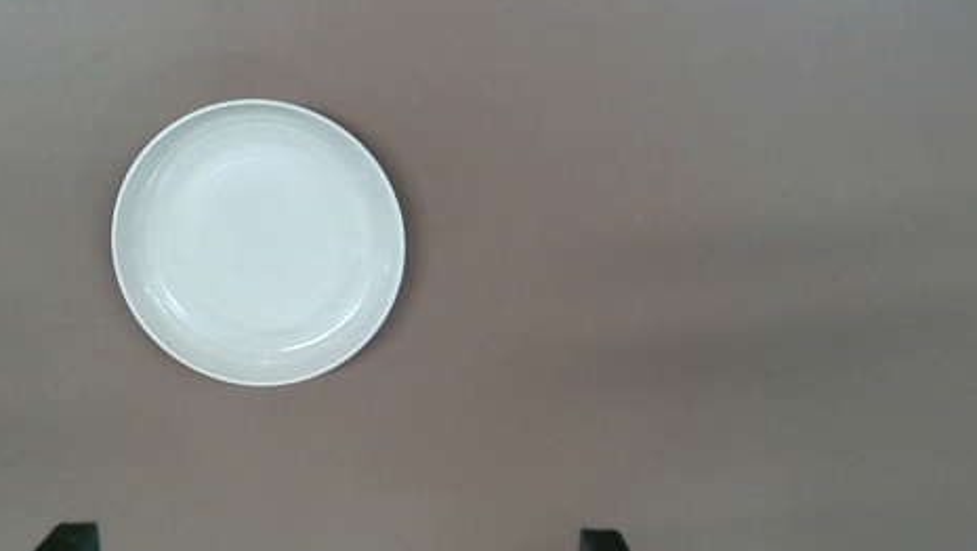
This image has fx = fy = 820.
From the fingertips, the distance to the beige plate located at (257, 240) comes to 42.1 cm.
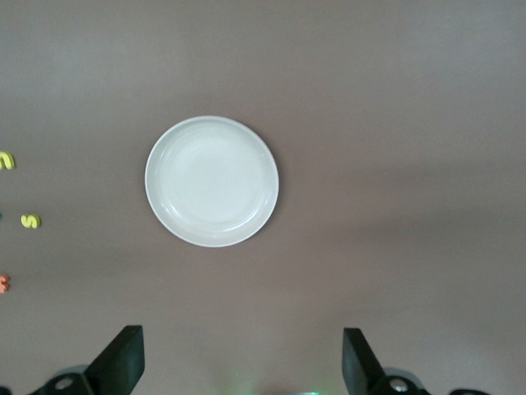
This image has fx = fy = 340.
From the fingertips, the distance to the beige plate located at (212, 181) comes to 38.1 cm.
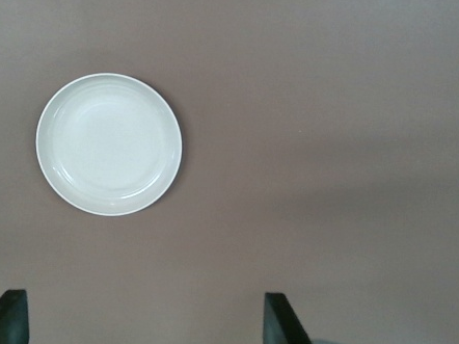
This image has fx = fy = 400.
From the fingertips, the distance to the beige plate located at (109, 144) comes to 41.7 cm.
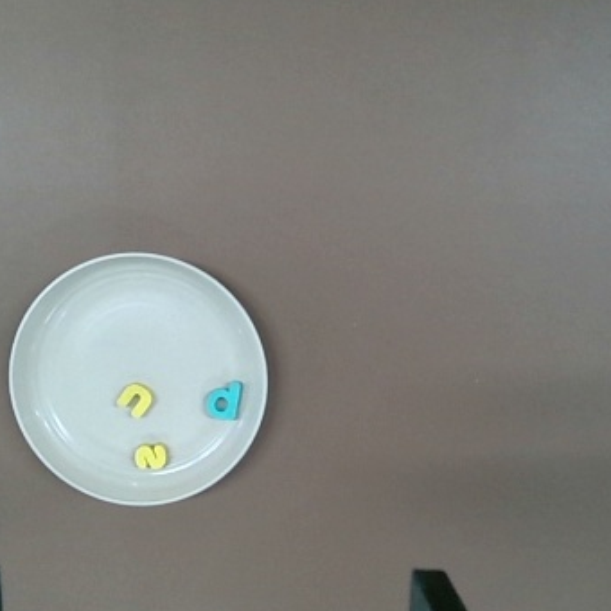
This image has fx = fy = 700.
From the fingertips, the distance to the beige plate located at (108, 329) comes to 40.1 cm.
